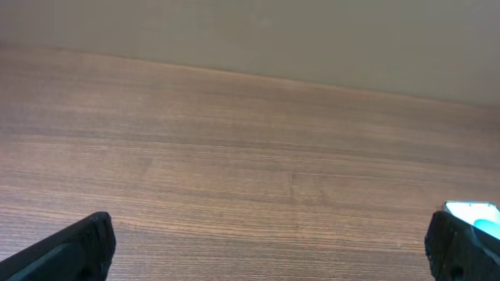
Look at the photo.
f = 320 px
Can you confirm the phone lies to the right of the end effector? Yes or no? yes
